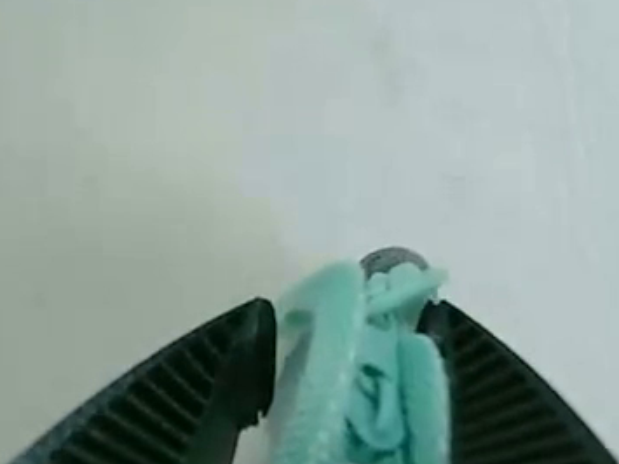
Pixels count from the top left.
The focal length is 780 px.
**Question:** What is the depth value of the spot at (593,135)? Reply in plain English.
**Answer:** Seen from the camera, the spot at (593,135) lies at a depth of 28.6 cm.

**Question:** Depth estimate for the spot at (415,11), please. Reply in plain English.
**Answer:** From the viewpoint of this photo, the spot at (415,11) is 30.4 cm away.

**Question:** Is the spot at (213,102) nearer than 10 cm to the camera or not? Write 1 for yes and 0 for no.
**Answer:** 0

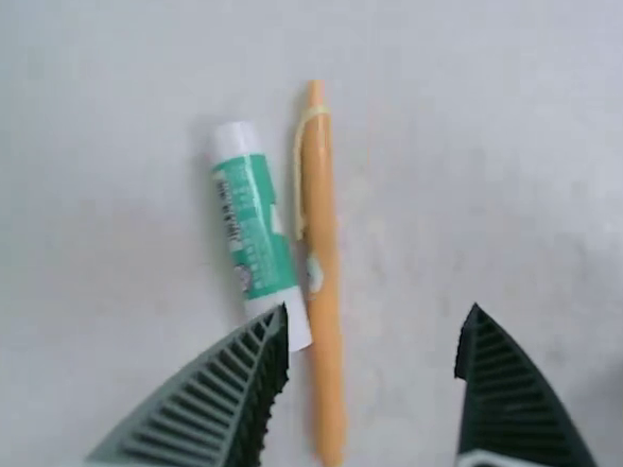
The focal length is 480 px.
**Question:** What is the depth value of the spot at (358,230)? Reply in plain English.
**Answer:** Seen from the camera, the spot at (358,230) lies at a depth of 19.2 cm.

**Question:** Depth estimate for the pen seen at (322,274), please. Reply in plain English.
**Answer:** From the viewpoint of this photo, the pen seen at (322,274) is 18.3 cm away.

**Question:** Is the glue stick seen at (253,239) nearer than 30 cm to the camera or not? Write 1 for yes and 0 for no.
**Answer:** 1

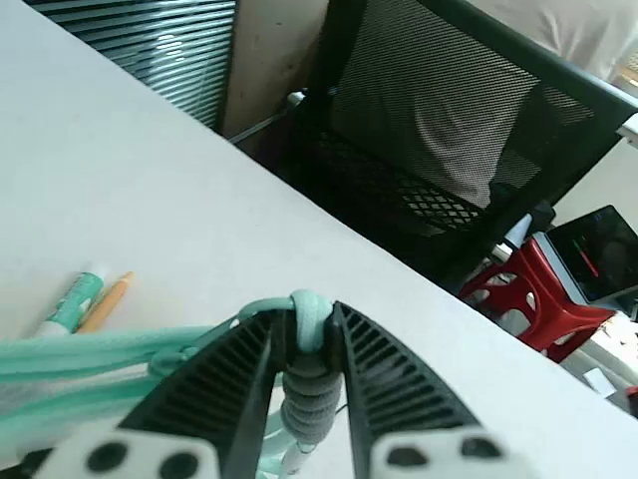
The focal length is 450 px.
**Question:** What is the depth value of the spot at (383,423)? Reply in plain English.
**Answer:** Seen from the camera, the spot at (383,423) lies at a depth of 8.7 cm.

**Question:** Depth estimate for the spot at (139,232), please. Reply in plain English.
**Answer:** From the viewpoint of this photo, the spot at (139,232) is 41.6 cm away.

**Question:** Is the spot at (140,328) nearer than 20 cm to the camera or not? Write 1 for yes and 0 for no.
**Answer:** 0

